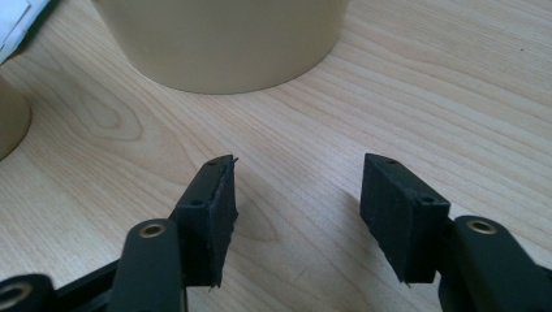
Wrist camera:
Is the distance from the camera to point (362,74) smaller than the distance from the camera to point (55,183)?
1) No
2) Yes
1
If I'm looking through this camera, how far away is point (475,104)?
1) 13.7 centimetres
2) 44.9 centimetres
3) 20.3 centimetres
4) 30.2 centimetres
1
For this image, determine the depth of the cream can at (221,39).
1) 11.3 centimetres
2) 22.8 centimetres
1
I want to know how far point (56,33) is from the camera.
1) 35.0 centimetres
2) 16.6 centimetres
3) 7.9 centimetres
2
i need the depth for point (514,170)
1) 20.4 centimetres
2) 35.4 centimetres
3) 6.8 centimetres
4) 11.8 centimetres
4
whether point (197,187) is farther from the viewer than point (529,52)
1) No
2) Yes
1
